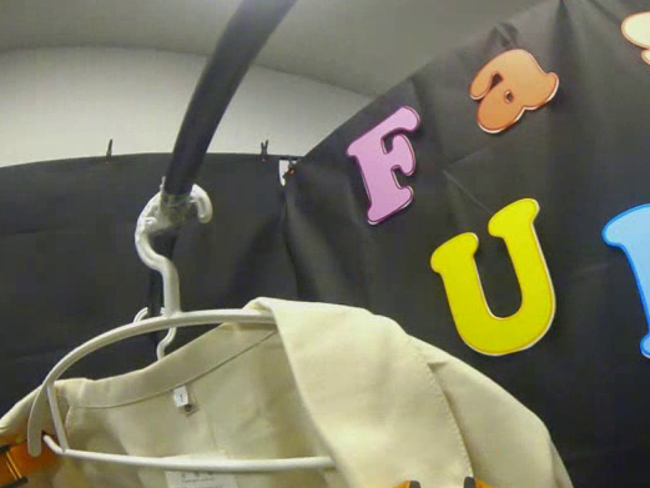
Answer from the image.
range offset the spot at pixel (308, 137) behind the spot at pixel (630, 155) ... 1885mm
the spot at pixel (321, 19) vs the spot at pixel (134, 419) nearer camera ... the spot at pixel (134, 419)
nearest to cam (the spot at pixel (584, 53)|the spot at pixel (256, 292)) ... the spot at pixel (584, 53)
